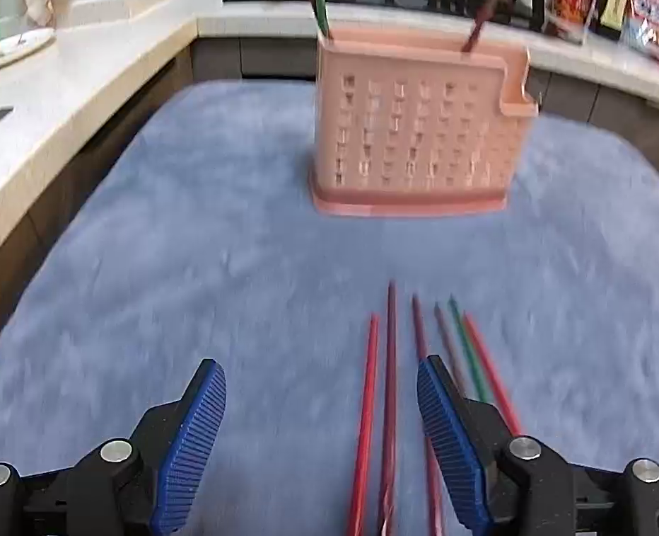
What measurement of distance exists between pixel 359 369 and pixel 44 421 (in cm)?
20.4

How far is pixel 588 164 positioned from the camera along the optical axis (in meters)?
0.478

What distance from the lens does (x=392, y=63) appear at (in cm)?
27.7

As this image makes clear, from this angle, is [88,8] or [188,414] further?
[88,8]

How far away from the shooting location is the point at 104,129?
0.446 meters

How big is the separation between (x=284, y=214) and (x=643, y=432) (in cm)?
33.4

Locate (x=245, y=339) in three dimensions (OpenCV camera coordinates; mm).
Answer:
(-54, 46, 275)

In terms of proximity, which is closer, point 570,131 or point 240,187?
point 240,187

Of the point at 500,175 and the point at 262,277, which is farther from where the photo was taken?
the point at 500,175

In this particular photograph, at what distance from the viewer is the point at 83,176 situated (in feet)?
1.389

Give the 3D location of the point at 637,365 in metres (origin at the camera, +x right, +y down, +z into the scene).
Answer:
(0.242, 0.078, 0.273)

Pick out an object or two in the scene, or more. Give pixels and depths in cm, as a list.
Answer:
- pink holder [409, 130]: 31.6 cm

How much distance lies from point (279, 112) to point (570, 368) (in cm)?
41.4

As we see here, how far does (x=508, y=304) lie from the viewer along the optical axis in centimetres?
31.1

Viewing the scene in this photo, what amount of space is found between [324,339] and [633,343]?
0.824 feet

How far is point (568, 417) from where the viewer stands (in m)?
0.246

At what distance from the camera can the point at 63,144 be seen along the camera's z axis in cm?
36.9

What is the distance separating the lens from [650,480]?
0.058 metres
